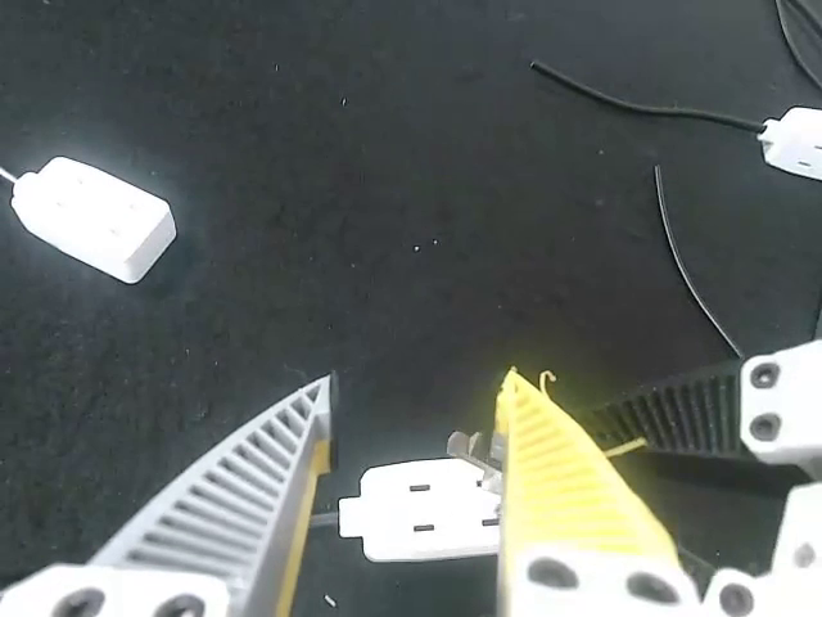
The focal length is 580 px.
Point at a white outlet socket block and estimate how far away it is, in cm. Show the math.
Position in the image: (418, 516)
Opposite edges: (417, 460), (421, 560)
Size in the image = √((421 - 417)² + (560 - 460)²) = 100 px
Physical size ≈ 2.9 cm
Depth = focal length · physical size / size in the image = 580 · 2.9 / 100 = 16.8 cm
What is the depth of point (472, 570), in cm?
19.0
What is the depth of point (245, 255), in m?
0.231
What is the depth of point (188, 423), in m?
0.195
